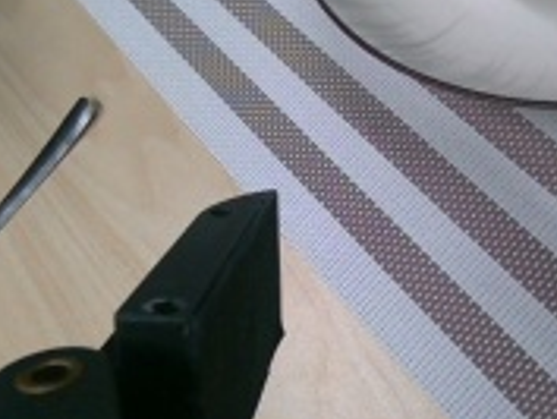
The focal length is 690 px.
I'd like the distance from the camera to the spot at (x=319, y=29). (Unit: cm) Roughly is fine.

22 centimetres

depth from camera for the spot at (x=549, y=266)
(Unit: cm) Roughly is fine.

16 centimetres

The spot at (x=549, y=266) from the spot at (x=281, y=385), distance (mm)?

81 millimetres

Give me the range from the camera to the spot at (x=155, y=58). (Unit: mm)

253 millimetres

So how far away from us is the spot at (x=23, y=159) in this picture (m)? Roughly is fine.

0.27 metres

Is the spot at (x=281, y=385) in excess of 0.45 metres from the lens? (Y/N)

N

